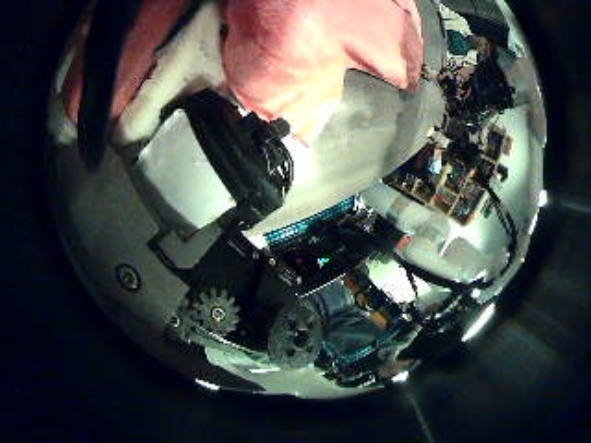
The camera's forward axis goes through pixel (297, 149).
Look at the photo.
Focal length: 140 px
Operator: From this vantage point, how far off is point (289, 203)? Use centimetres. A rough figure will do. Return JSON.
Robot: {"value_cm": 21}
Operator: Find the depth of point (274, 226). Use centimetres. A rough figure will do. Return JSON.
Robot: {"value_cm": 21}
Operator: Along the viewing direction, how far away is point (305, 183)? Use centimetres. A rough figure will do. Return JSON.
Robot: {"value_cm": 21}
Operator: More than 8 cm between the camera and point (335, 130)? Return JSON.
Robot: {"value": true}
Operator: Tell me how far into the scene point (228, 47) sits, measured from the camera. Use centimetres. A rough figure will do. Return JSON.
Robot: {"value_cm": 10}
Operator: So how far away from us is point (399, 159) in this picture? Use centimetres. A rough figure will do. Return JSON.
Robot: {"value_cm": 34}
